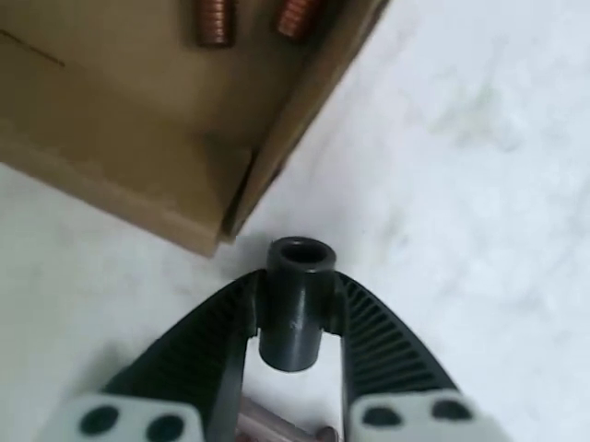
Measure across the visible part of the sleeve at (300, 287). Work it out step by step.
Actual size ≈ 4.0 cm
Edges: (300, 237), (300, 371)
Size in pixels = 371 − 237 = 134 px
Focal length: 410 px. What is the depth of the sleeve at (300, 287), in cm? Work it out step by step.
Distance = focal length × actual size ÷ size in pixels = 410 × 4.0 ÷ 134 = 12.2 cm
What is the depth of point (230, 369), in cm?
9.1
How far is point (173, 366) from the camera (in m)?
0.087
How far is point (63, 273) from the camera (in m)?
0.126
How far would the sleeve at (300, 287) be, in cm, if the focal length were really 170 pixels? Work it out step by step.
Distance = focal length × actual size ÷ size in pixels = 170 × 4.0 ÷ 134 = 5.1 cm
